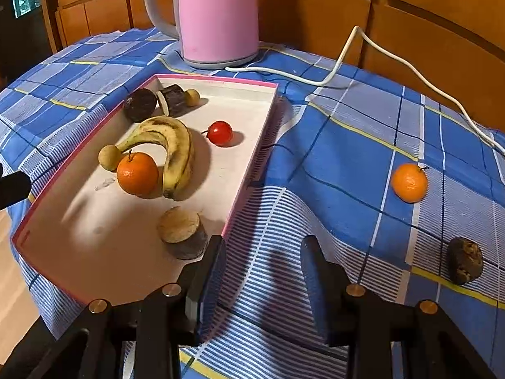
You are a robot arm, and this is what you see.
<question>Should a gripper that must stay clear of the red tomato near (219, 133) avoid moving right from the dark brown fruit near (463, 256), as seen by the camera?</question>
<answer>no</answer>
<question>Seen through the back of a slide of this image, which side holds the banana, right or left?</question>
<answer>right</answer>
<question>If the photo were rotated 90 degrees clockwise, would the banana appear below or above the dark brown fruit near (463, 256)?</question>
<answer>above</answer>
